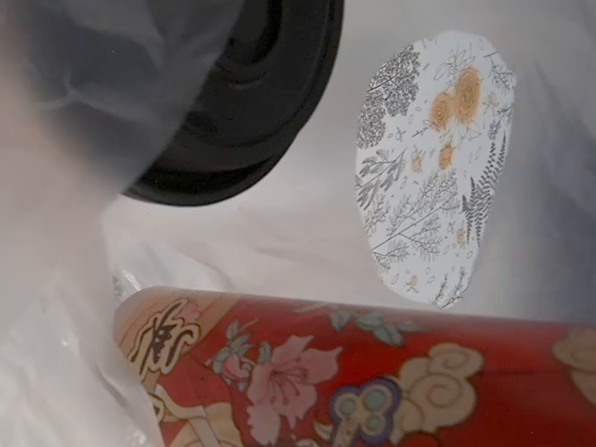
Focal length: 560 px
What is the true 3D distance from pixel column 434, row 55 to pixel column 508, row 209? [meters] Roughly 0.202 meters in a straight line.
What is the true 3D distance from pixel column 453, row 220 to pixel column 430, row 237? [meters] Roughly 0.036 meters in a straight line.
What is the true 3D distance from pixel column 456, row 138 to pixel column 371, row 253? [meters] Roughly 0.144 meters in a straight line.
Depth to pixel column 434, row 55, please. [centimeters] Its depth is about 52.7 centimeters.
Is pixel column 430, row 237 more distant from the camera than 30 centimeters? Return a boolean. true
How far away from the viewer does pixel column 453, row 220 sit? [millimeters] It's roughly 585 millimeters from the lens.
